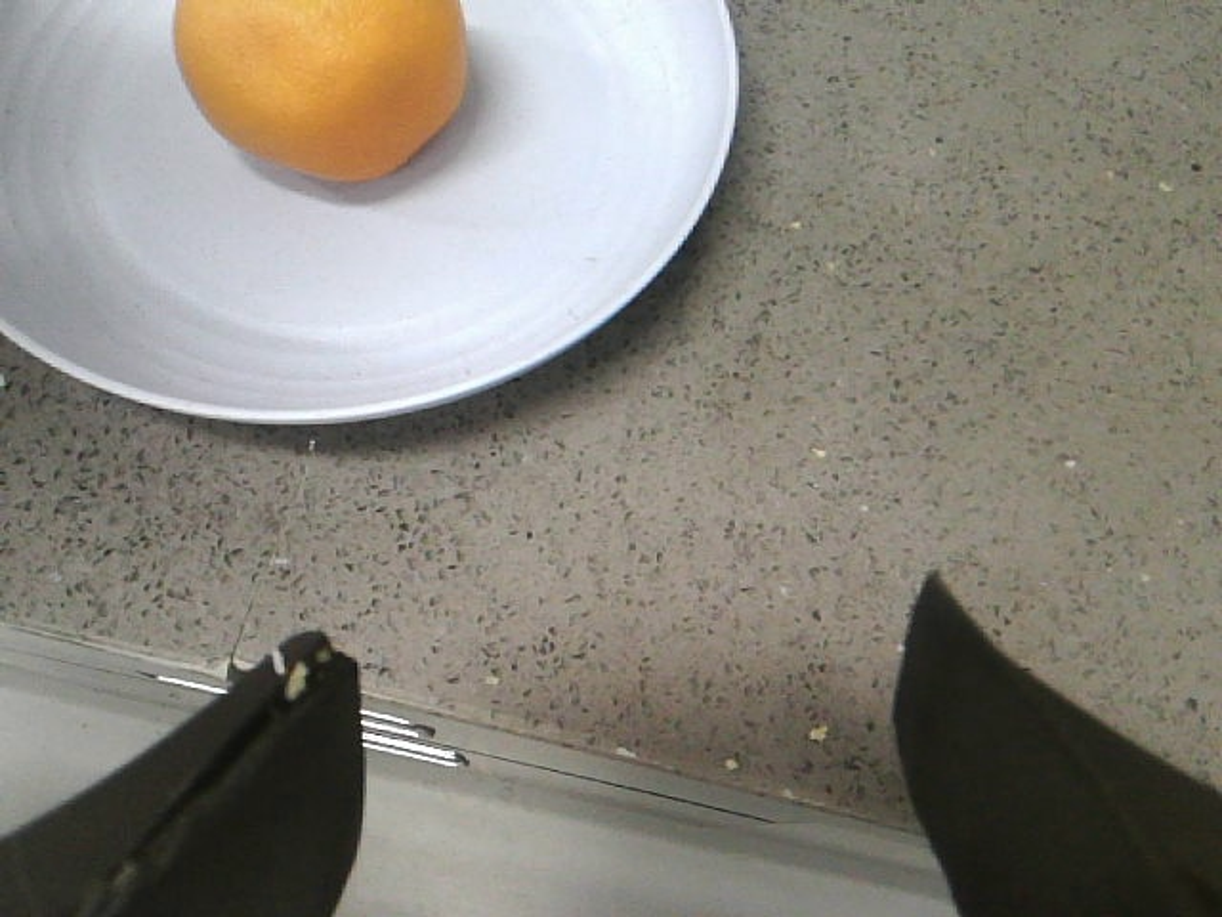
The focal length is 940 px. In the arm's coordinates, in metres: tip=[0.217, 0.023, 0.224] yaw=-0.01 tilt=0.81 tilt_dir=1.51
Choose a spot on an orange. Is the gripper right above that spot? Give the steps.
Orange: pixel (333, 90)
Where the gripper would land: (605, 786)
Error right in the picture ≈ -0.067 m
Error up in the picture ≈ 0.157 m
Picture right, in the arm's axes = (cos(yaw), sin(yaw)) = (cos(-0.01), sin(-0.01)) = (1.000, -0.010)
Picture up, in the arm's axes = (-sin(yaw), cos(yaw)) = (0.010, 1.000)
Move = error right × picture right + error up × picture up = -0.067 × (1.000, -0.010) + 0.157 × (0.010, 1.000) = (-0.065, 0.158) m
Target = tip + move = (0.217, 0.023) + (-0.065, 0.158) = (0.152, 0.181) m
Distance to move = √((-0.065)² + 0.158²) = 0.171 m
Lined up (within 0.02 m)? 0.171 ≥ 0.02, so no
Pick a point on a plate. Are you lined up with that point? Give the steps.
Plate: pixel (197, 277)
Where the gripper would land: (605, 786)
Error right in the picture ≈ -0.113 m
Error up in the picture ≈ 0.134 m
Picture right, in the arm's axes = (cos(yaw), sin(yaw)) = (cos(-0.01), sin(-0.01)) = (1.000, -0.010)
Picture up, in the arm's axes = (-sin(yaw), cos(yaw)) = (0.010, 1.000)
Move = error right × picture right + error up × picture up = -0.113 × (1.000, -0.010) + 0.134 × (0.010, 1.000) = (-0.112, 0.135) m
Target = tip + move = (0.217, 0.023) + (-0.112, 0.135) = (0.105, 0.158) m
Distance to move = √((-0.112)² + 0.135²) = 0.175 m
Lined up (within 0.02 m)? 0.175 ≥ 0.02, so no
